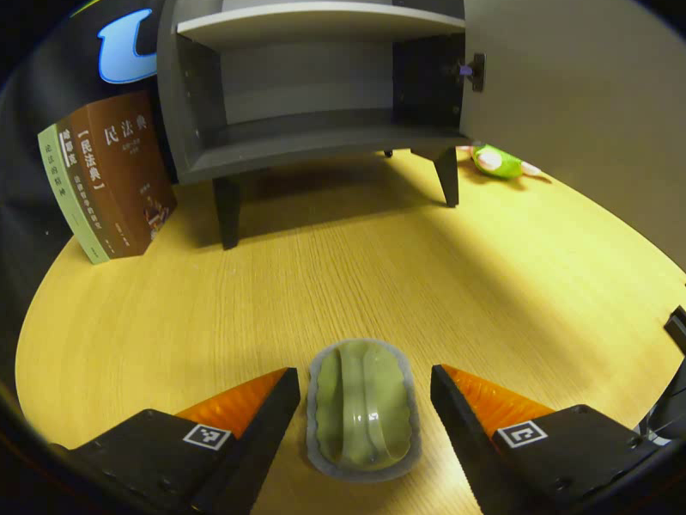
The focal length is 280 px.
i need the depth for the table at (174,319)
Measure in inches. 10.0 inches
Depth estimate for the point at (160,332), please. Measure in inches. 9.4 inches
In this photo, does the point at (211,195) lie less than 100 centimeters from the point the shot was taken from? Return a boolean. true
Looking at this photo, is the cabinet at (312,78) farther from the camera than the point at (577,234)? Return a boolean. true
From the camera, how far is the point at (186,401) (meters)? 0.182 meters
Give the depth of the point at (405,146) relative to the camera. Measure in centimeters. 28.9 centimeters
